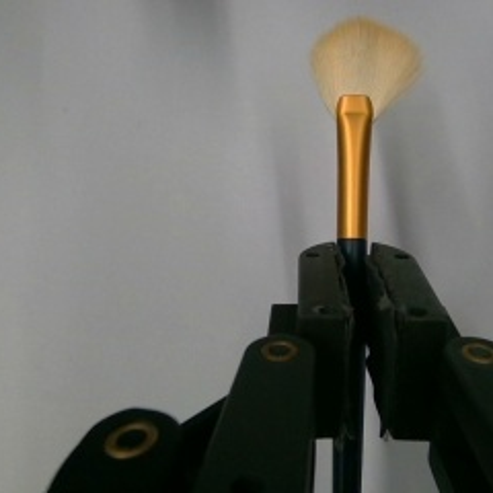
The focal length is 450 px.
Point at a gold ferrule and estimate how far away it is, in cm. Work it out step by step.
Position in the image: (354, 114)
Edges: (355, 95), (355, 237)
Size in the image = 237 - 95 = 142 px
True size ≈ 2.8 cm
Depth = focal length · true size / size in the image = 450 · 2.8 / 142 = 8.9 cm
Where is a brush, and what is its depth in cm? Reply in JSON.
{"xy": [364, 54], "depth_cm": 8.8}
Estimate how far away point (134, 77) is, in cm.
17.7
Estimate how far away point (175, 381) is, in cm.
14.3
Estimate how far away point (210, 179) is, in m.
0.162
